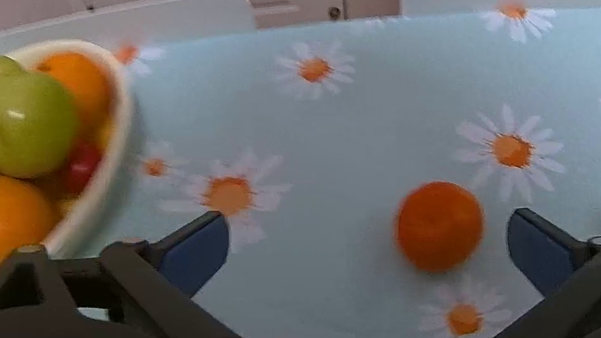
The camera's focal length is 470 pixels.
Prompt: Ignore everything else; how wide is the orange at (440, 223)? Tell me briefly.
Response: Looks like 3.8 cm.

